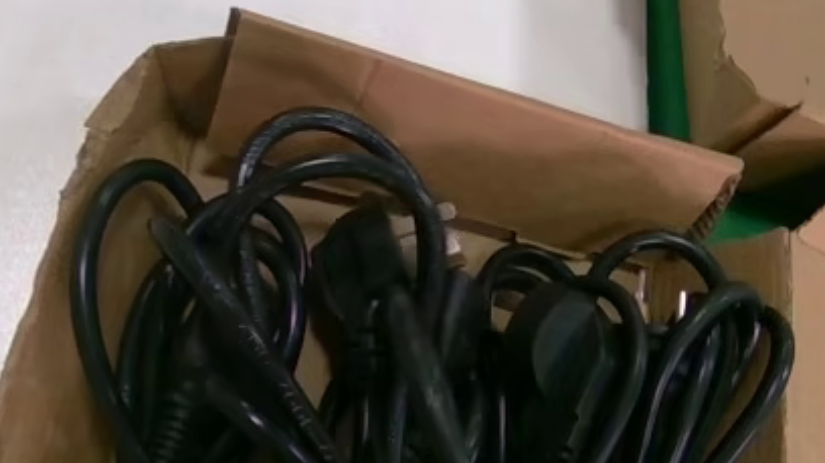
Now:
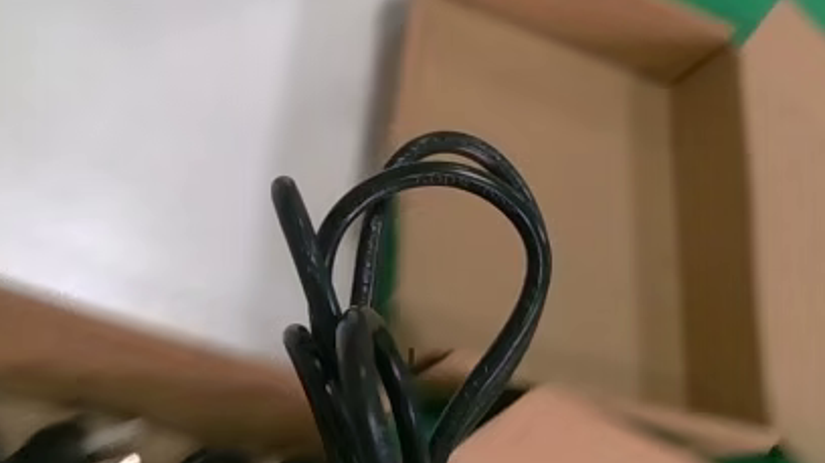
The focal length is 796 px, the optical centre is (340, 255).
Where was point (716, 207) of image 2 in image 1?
out of view
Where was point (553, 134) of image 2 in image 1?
out of view
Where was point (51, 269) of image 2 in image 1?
hidden
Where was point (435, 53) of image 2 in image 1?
out of view
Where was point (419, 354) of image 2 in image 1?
[761, 108]
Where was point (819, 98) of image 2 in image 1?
out of view
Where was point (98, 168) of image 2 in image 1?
out of view
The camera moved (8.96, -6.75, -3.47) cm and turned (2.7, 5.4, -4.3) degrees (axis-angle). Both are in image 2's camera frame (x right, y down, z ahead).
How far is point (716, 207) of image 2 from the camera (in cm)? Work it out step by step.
Match in image 1: out of view, so can't triangulate
Estimated depth: about 44.4 cm
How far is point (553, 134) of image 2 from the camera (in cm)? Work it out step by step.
Match in image 1: out of view, so can't triangulate
Estimated depth: about 45.6 cm
